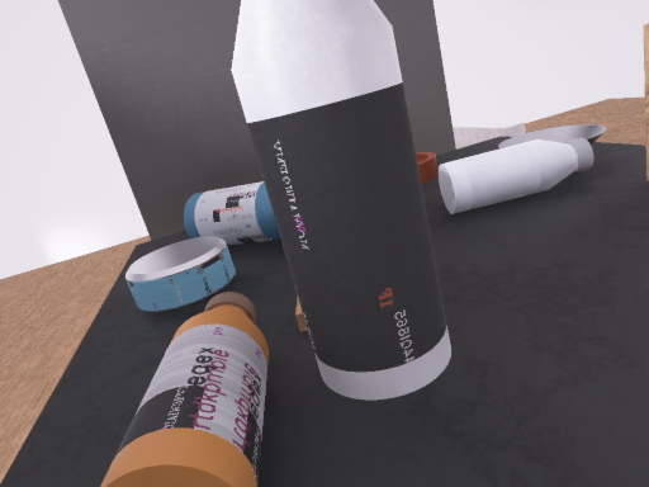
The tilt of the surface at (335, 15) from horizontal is 64 degrees.
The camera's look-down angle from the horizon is 18 degrees.
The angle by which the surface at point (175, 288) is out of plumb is 0 degrees.
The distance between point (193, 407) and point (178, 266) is 8 inches.
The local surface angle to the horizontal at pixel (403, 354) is 90 degrees.
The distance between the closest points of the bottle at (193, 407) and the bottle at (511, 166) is 8 inches.
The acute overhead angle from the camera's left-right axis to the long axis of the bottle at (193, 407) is 86 degrees.
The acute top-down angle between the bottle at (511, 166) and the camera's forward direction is 88 degrees.
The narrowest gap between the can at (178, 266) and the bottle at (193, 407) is 4 inches.
